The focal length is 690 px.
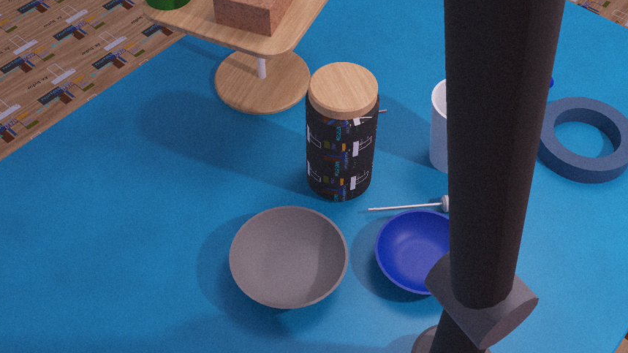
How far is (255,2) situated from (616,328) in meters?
0.473

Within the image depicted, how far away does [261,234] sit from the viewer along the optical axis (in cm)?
72.1

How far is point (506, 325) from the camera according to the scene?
0.498 metres

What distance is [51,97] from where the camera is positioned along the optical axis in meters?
2.067

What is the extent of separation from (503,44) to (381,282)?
0.483m

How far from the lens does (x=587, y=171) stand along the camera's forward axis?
76.3cm

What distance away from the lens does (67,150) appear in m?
0.808

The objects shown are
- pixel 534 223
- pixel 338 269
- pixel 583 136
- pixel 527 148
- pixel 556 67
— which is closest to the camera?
pixel 527 148

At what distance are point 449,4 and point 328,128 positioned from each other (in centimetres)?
41.8

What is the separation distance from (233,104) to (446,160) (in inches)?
10.47

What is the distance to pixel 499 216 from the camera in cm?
36.2

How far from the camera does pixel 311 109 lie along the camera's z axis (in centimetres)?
67.0

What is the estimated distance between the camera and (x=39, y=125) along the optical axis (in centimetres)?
200.0

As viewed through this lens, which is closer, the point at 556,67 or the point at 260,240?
the point at 260,240

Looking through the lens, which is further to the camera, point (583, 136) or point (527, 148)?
point (583, 136)

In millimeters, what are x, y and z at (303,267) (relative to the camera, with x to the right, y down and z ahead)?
(-10, 94, 708)

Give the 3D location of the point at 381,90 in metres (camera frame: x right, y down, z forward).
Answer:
(0.086, -0.109, 0.868)

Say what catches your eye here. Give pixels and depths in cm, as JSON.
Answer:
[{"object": "bowl", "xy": [288, 257], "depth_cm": 71.6}, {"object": "jar", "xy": [341, 130], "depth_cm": 66.3}]
